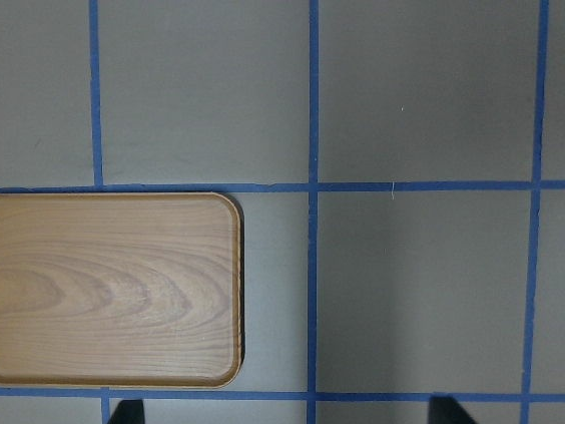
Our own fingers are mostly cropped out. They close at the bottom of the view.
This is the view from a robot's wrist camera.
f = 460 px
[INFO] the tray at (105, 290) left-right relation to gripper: left
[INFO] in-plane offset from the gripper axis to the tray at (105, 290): left: 6.9 in, down: 1.5 in
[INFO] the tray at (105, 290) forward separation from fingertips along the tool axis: 14.7 in
